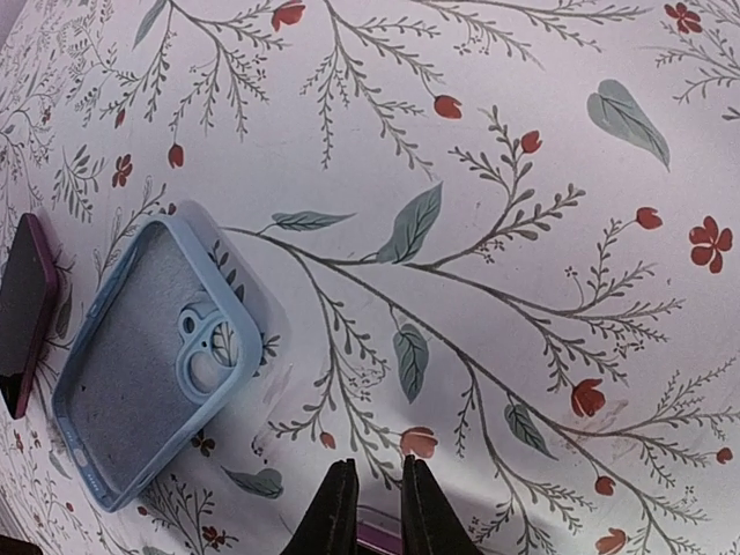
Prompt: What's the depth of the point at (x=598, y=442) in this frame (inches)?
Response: I'd estimate 3.8 inches.

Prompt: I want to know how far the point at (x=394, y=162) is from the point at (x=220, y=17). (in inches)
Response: ~4.5 inches

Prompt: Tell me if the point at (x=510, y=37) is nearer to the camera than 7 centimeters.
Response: No.

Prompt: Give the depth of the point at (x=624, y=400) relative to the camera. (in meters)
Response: Approximately 0.095 meters.

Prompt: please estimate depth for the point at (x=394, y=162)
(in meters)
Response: Close to 0.118 meters.

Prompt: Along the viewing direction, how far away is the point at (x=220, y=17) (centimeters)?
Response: Somewhere near 14.3 centimeters.

